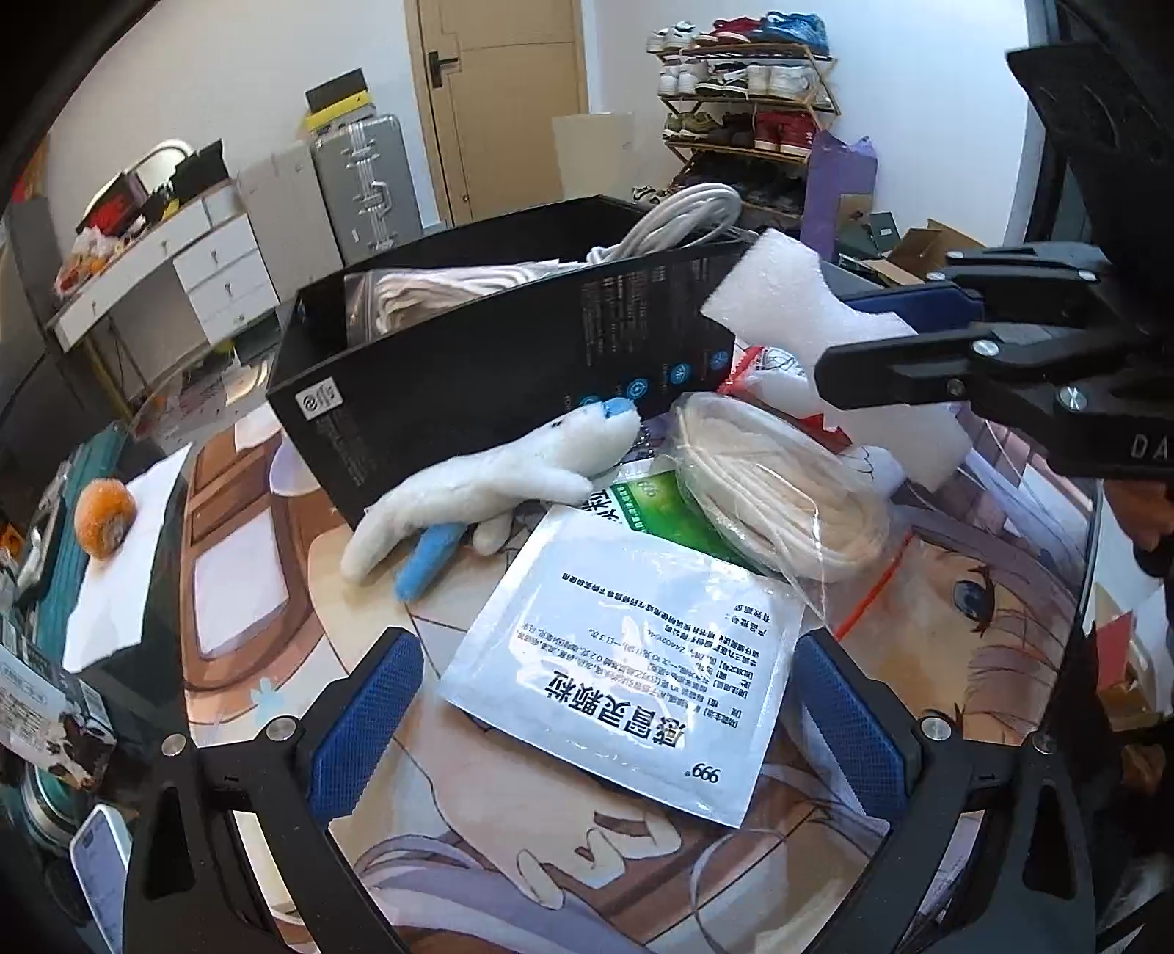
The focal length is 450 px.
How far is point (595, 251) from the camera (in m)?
0.15
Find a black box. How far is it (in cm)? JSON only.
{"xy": [470, 379], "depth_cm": 13.5}
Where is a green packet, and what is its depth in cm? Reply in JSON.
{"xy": [650, 501], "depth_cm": 14.9}
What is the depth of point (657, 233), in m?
0.13
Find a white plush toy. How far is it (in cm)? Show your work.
Position in the image: (552, 461)
Edges: (469, 455), (509, 530)
Span in pixels = sqrt((509 - 469)^2 + (530 - 455)^2) = 85 px
Real span: about 2.8 cm
Distance = focal length * real span / span in pixels = 450 * 2.8 / 85 = 14.8 cm
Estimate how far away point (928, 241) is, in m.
0.90
